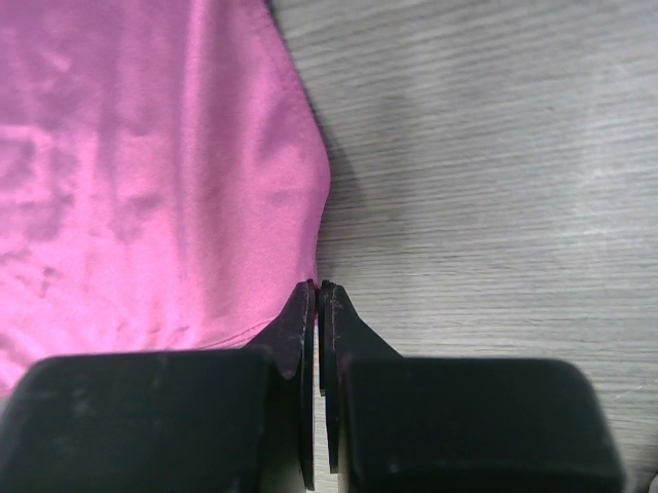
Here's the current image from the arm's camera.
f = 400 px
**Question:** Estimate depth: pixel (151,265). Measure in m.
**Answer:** Depth: 0.201 meters.

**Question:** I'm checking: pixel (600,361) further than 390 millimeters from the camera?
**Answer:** No.

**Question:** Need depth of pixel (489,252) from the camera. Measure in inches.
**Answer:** Its depth is about 6.0 inches.

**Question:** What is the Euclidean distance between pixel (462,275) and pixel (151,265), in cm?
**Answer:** Around 14.8 centimeters, point to point.

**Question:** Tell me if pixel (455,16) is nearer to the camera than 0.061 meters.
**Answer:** No.

